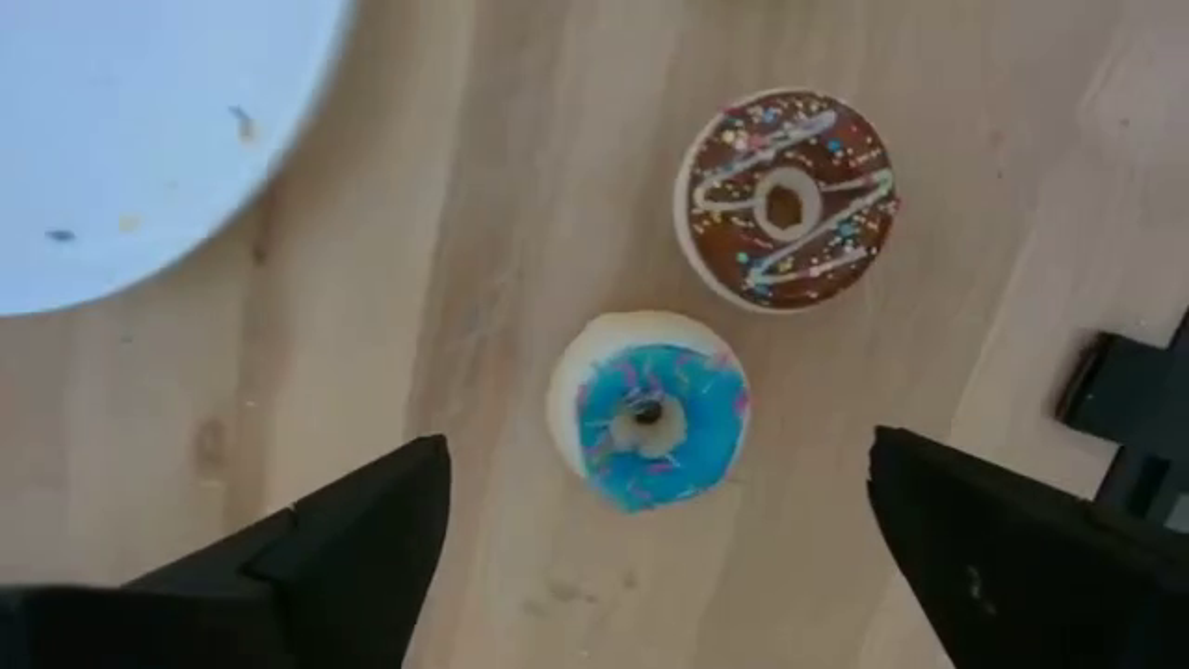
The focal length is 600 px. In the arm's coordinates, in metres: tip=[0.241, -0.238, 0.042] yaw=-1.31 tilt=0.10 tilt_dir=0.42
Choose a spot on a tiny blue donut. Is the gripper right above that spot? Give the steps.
Tiny blue donut: at (647, 409)
Where the gripper would land: (646, 393)
Gap right in the image ≈ 0.001 m
Gap up in the image ≈ -0.005 m
Image right, in the arm's axes = (cos(yaw), sin(yaw)) = (cos(-1.31), sin(-1.31)) = (0.258, -0.966)
Image up, in the arm's axes = (-sin(yaw), cos(yaw)) = (0.966, 0.258)
Move = gap right · image right + gap up · image up = 0.001 · (0.258, -0.966) + (-0.005) · (0.966, 0.258) = (-0.005, -0.002) m
New position = tip + move = (0.241, -0.238) + (-0.005, -0.002) = (0.236, -0.240) m
Distance to move = √((-0.005)² + (-0.002)²) = 0.005 m
Lined up (within 0.02 m)? 0.005 < 0.02, so yes
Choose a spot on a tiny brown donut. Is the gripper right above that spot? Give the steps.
Tiny brown donut: at (786, 197)
Where the gripper would land: (646, 393)
Gap right in the image ≈ 0.030 m
Gap up in the image ≈ 0.043 m
Image right, in the arm's axes = (cos(yaw), sin(yaw)) = (cos(-1.31), sin(-1.31)) = (0.258, -0.966)
Image up, in the arm's axes = (-sin(yaw), cos(yaw)) = (0.966, 0.258)
Move = gap right · image right + gap up · image up = 0.030 · (0.258, -0.966) + 0.043 · (0.966, 0.258) = (0.049, -0.018) m
New position = tip + move = (0.241, -0.238) + (0.049, -0.018) = (0.290, -0.256) m
Distance to move = √(0.049² + (-0.018)²) = 0.052 m
Lined up (within 0.02 m)? 0.052 ≥ 0.02, so no
